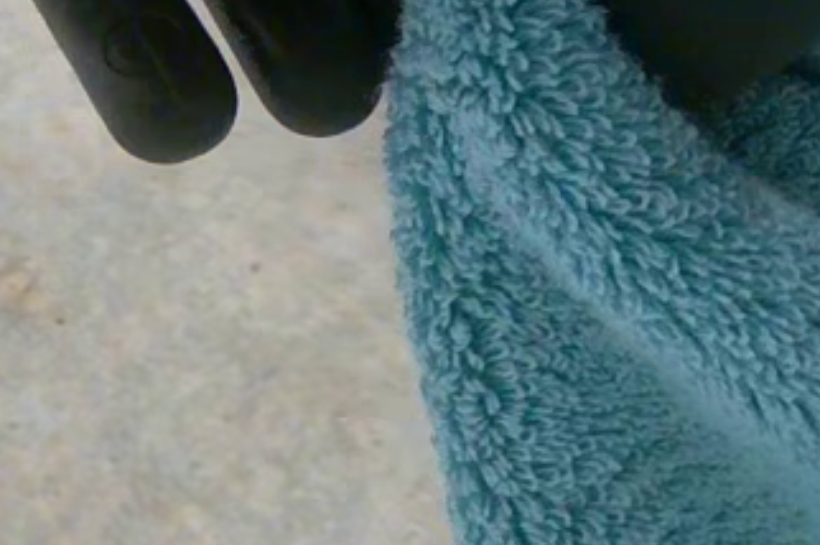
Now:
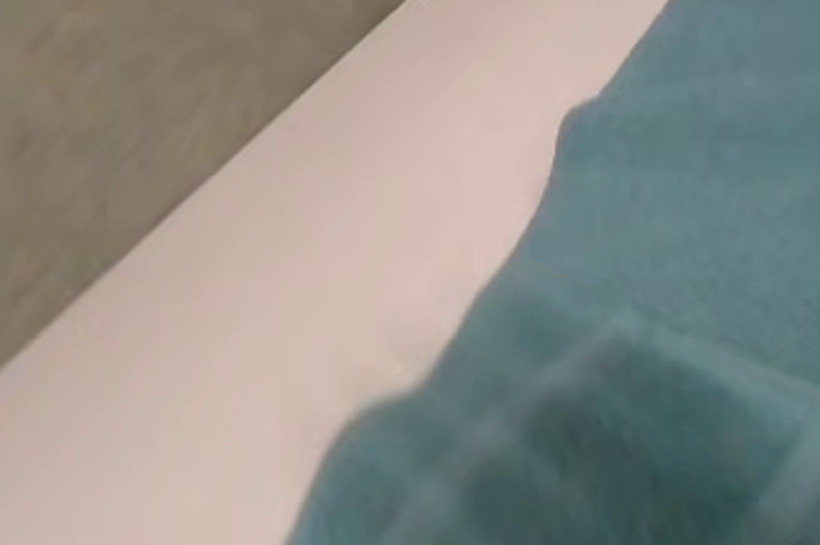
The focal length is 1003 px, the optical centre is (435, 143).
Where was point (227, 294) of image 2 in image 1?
out of view
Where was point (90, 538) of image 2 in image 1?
out of view
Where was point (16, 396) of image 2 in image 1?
out of view
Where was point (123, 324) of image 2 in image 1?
out of view
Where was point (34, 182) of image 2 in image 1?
out of view
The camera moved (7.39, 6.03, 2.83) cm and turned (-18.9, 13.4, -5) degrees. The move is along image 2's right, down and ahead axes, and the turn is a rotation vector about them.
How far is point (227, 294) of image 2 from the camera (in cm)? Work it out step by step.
In image 1: out of view, so can't triangulate
Depth by eye ≈ 53.8 cm
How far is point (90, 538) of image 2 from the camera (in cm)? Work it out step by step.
In image 1: out of view, so can't triangulate
Depth by eye ≈ 43.2 cm
